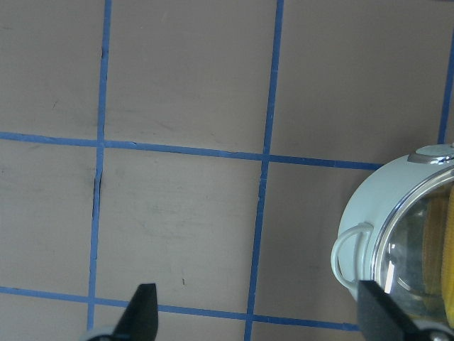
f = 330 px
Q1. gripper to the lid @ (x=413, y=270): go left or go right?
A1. My answer: right.

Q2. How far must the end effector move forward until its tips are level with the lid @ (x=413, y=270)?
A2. 262 mm in the pointing direction.

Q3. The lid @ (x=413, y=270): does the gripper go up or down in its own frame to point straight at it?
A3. Shift down.

